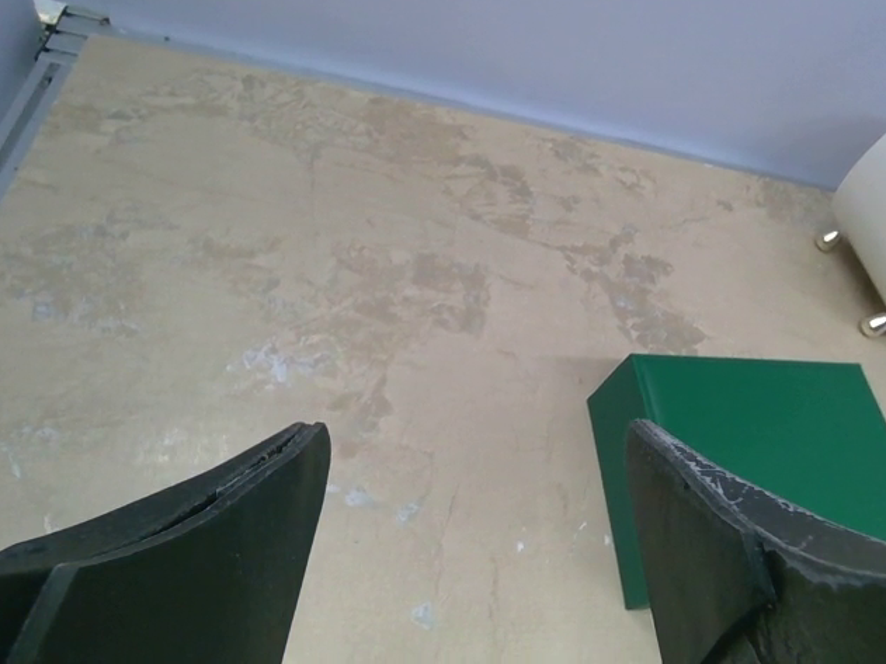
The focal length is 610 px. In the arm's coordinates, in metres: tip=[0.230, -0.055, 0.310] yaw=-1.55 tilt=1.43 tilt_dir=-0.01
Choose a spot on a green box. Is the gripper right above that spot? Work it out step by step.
Green box: pixel (779, 419)
Where the gripper would land: (360, 623)
Error right in the image ≈ 0.290 m
Error up in the image ≈ 0.145 m
Image right, in the arm's axes = (cos(yaw), sin(yaw)) = (cos(-1.55), sin(-1.55)) = (0.021, -1.000)
Image up, in the arm's axes = (-sin(yaw), cos(yaw)) = (1.000, 0.021)
Move = error right * image right + error up * image up = 0.290 * (0.021, -1.000) + 0.145 * (1.000, 0.021) = (0.151, -0.287) m
Goal = tip + move = (0.230, -0.055) + (0.151, -0.287) = (0.381, -0.342) m
Length of the move = sqrt(0.151^2 + (-0.287)^2) = 0.324 m
Lined up (within 0.02 m)? 0.324 >= 0.02, so no
